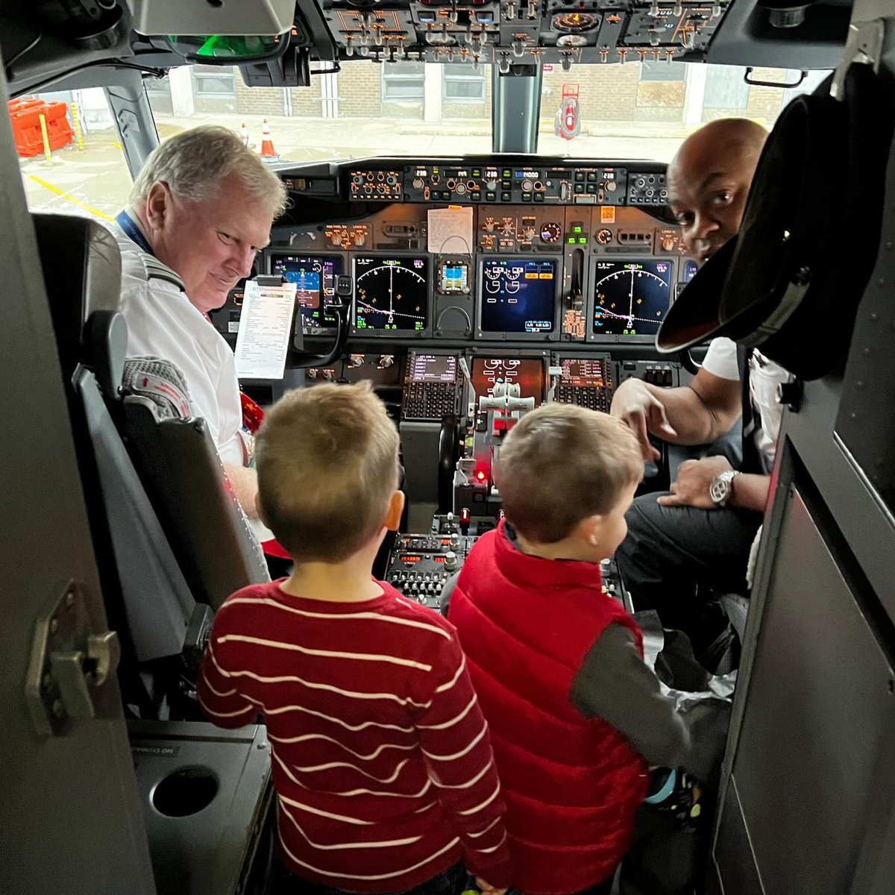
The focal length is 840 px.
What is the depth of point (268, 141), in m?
4.223
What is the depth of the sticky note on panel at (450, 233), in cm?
360.5
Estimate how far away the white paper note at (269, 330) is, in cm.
304.9
